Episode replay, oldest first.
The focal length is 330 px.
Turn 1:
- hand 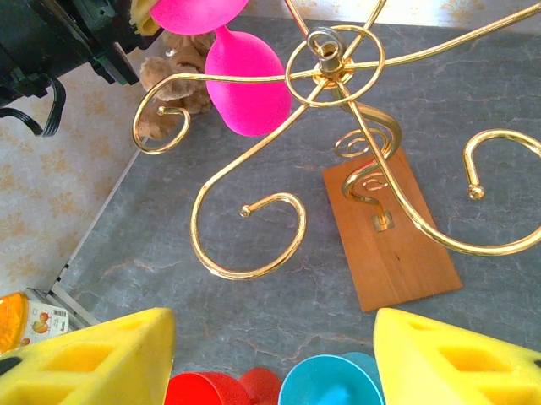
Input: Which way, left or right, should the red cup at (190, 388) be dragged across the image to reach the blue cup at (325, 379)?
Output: right
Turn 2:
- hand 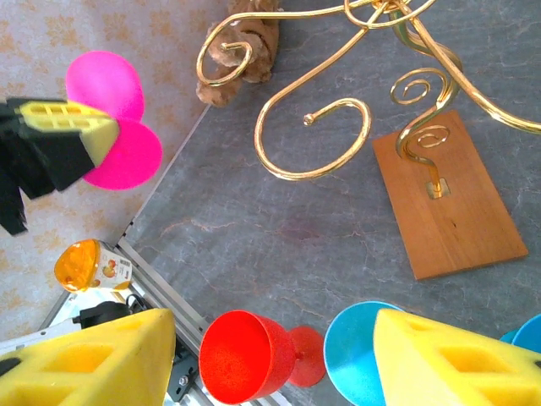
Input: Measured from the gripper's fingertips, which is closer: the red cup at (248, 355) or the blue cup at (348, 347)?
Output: the blue cup
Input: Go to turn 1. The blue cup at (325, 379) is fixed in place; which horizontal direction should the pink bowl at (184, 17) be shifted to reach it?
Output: right
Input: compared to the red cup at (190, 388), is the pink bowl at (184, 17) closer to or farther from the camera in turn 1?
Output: closer
